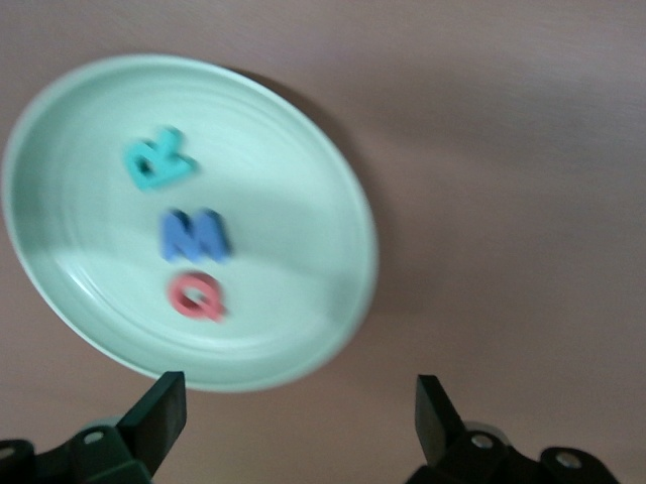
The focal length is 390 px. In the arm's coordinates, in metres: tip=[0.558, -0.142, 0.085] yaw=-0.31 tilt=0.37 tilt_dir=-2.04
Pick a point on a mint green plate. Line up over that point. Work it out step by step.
Mint green plate: at (297, 279)
Spot straight below the gripper: (316, 289)
Offset right in the picture ≈ -0.012 m
Offset up in the picture ≈ 0.005 m
Picture right, in the arm's axes = (cos(yaw), sin(yaw)) = (cos(-0.31), sin(-0.31)) = (0.952, -0.305)
Picture up, in the arm's axes = (-sin(yaw), cos(yaw)) = (0.305, 0.952)
Move = offset right × picture right + offset up × picture up = -0.012 × (0.952, -0.305) + 0.005 × (0.305, 0.952) = (-0.010, 0.008) m
Target = tip + move = (0.558, -0.142) + (-0.010, 0.008) = (0.548, -0.134) m
Distance to move = √((-0.010)² + 0.008²) = 0.013 m
Lined up before moving (within 0.02 m)? 0.013 < 0.02, so yes
